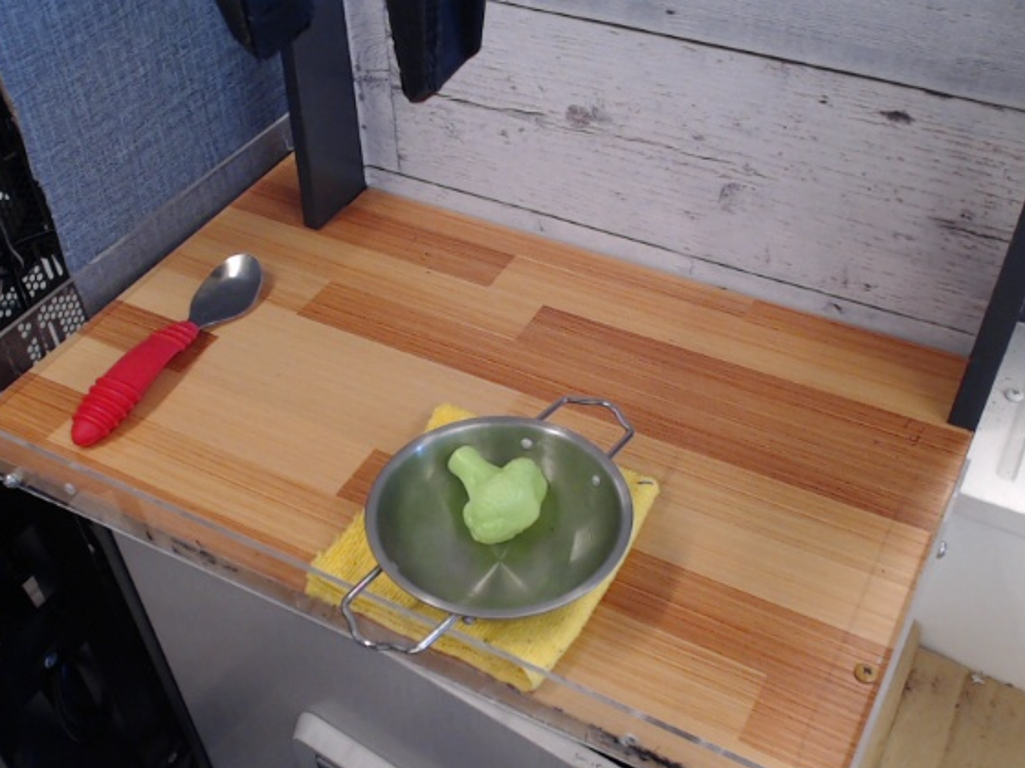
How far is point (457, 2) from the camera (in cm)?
29.2
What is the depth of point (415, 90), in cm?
29.3
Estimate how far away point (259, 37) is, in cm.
31.5
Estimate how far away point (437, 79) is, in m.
0.29
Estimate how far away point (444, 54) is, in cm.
29.5
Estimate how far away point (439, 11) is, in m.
0.29
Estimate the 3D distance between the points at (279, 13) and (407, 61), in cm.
5.7
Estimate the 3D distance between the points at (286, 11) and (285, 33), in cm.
0.6
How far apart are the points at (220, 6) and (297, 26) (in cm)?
2.6
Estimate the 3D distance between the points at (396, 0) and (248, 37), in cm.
6.2
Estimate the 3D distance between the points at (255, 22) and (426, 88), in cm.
6.0
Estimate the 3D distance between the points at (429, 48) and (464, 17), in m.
0.02
